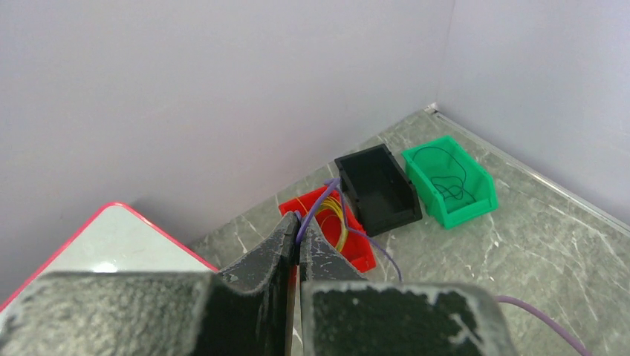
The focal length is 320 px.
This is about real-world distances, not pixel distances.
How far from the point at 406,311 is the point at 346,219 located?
0.580 m

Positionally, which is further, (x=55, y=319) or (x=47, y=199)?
(x=47, y=199)

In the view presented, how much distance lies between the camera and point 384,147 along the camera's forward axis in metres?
0.708

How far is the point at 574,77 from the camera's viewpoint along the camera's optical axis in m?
0.589

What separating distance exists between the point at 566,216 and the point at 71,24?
0.872 metres

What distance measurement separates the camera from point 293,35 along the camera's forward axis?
549mm

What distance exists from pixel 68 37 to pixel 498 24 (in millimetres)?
748

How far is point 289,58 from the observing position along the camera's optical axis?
572 mm

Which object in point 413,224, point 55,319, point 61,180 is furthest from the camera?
point 413,224

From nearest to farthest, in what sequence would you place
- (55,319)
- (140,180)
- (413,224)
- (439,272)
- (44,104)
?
(55,319), (44,104), (140,180), (439,272), (413,224)

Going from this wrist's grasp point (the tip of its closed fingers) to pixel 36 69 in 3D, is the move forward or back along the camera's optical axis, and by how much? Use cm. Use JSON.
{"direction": "forward", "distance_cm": 23.5}

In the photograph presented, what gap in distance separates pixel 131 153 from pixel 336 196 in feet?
1.215

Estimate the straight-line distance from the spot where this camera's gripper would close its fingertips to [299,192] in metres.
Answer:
0.610

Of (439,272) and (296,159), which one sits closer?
(439,272)

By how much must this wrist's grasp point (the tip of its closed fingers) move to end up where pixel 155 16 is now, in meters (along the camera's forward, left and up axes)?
(0.271, 0.204, 0.234)

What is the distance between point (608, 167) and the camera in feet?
2.026

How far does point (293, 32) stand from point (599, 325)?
2.264ft

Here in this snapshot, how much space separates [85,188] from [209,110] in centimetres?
23.0

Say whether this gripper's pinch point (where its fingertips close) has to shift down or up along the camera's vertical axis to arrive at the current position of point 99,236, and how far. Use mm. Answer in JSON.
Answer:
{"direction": "down", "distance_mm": 69}

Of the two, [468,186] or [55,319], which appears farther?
[468,186]

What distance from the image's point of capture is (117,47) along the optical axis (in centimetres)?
41.7

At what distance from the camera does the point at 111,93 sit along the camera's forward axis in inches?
17.54

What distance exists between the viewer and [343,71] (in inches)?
25.93

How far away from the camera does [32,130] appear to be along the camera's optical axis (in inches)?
16.50

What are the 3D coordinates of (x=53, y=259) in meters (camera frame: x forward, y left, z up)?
(0.452, 0.372, -0.113)

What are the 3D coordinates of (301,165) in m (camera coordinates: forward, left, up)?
(0.759, 0.029, 0.035)

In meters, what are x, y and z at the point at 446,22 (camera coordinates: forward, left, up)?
(0.742, -0.310, 0.368)
